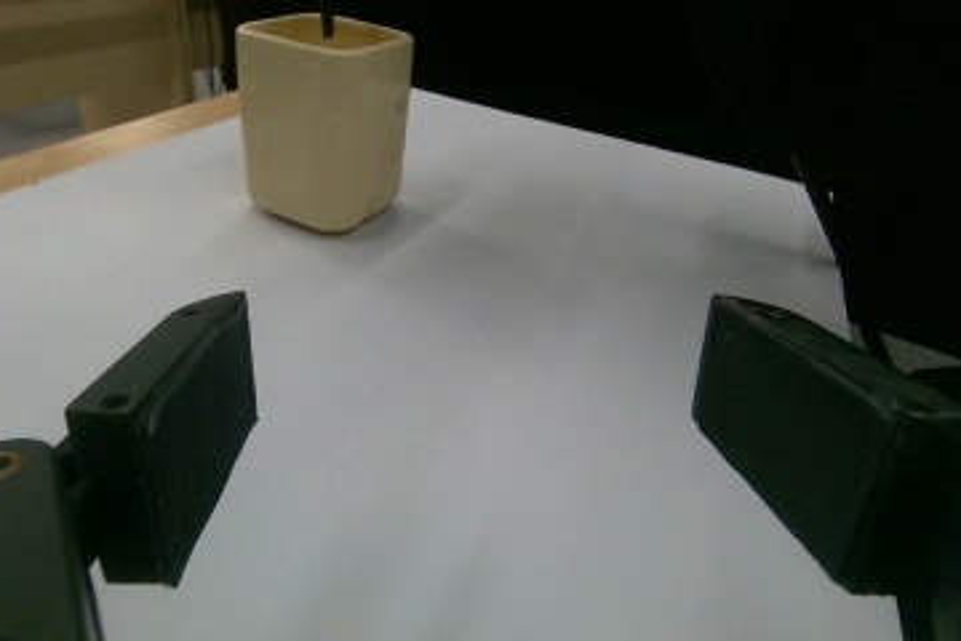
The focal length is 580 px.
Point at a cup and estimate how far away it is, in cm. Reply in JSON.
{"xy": [324, 86], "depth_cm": 30.8}
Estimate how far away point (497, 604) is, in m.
0.187
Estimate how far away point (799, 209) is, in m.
0.465
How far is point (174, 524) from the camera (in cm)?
7.4
